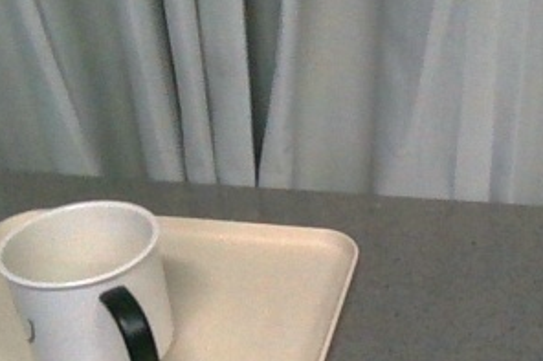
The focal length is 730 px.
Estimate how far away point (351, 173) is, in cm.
66.3
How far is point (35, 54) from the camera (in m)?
0.625
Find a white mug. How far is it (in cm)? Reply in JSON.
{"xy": [120, 332], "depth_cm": 41.0}
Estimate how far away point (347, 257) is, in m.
0.562
